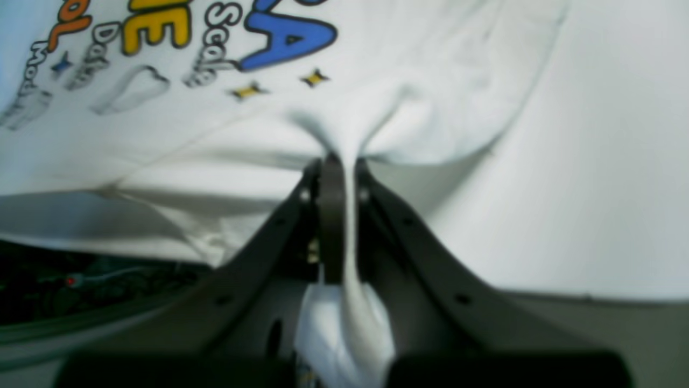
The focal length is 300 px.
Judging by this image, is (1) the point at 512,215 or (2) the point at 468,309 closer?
(2) the point at 468,309

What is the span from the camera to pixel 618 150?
0.168 m

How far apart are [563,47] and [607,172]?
0.082 meters

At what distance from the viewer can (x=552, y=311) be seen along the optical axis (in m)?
0.161

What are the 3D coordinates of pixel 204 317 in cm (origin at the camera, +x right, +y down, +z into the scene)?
(-2.6, 2.2, 5.3)

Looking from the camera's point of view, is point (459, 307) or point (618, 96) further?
point (618, 96)

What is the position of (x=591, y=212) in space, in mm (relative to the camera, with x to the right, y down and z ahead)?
(140, 10, 166)

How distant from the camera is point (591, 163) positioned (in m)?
0.170

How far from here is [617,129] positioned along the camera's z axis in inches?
6.69

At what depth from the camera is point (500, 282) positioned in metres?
0.169

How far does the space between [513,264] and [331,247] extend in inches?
4.97

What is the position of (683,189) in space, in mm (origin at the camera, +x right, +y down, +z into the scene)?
(187, -2, 160)

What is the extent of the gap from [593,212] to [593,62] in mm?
92

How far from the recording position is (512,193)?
0.176 metres

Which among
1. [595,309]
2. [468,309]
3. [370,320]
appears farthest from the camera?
[595,309]

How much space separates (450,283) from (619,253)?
0.534ft

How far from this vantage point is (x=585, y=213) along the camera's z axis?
0.547 ft

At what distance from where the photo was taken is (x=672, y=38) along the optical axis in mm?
170

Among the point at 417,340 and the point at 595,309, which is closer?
the point at 417,340

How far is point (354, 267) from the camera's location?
10.0 cm

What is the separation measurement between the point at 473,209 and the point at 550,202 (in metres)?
0.045

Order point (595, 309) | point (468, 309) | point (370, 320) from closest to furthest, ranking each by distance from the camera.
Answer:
point (468, 309) → point (370, 320) → point (595, 309)

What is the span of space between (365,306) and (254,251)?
0.150 ft
